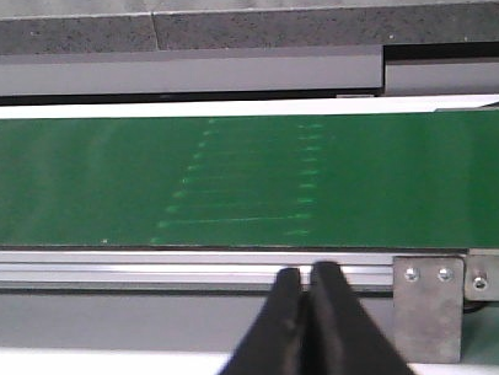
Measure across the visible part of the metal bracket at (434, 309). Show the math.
Physical size ≈ 3.3 cm
Edges: (395, 309), (462, 309)
Size in the image = 462 - 395 = 67 px
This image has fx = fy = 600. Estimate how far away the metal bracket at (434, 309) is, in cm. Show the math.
Distance = focal length * physical size / size in the image = 600 * 3.3 / 67 = 29.6 cm
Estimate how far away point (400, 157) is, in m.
0.36
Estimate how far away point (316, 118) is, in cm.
41.9
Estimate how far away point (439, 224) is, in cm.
30.4
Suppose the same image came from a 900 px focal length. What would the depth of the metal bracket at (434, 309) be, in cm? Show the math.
Distance = focal length * physical size / size in the image = 900 * 3.3 / 67 = 44.3 cm
